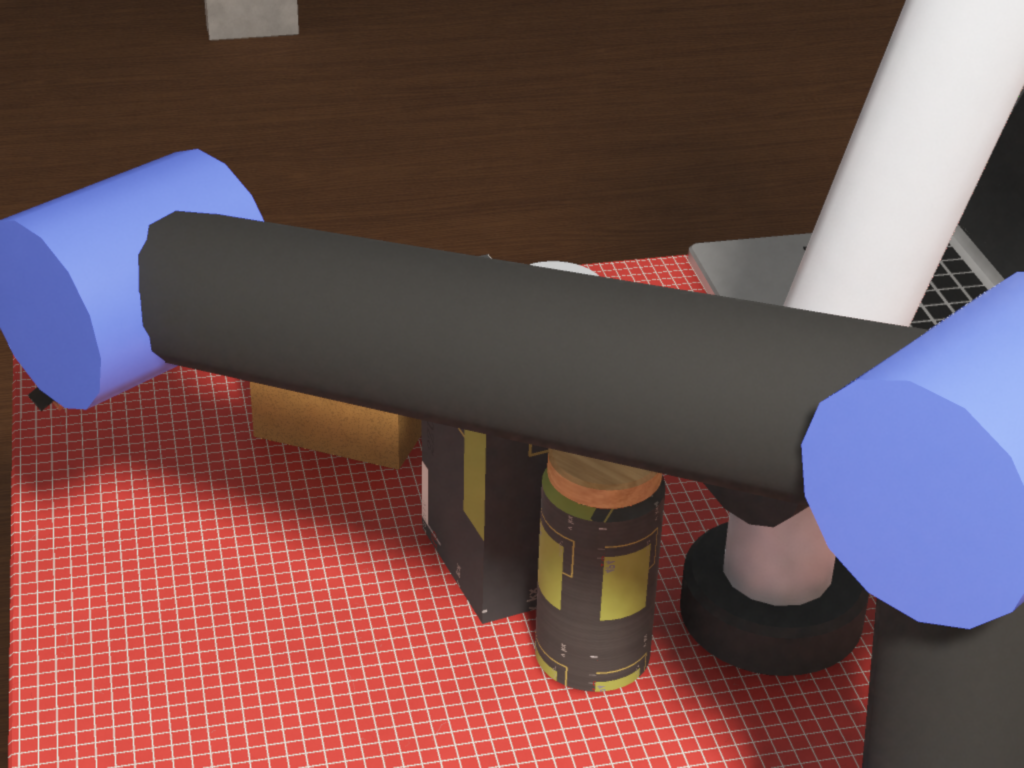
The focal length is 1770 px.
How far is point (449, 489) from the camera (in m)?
0.989
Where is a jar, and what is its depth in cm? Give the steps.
Pixel: (597, 570)
Opposite edges: (538, 567), (656, 578)
Apparent span = sqrt((656 - 538)^2 + (578 - 567)^2) = 119 px
Actual span ≈ 6.1 cm
Depth = focal length * actual span / apparent span = 1770 * 6.1 / 119 = 90.7 cm
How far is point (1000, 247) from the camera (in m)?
1.282
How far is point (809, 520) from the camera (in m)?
0.921
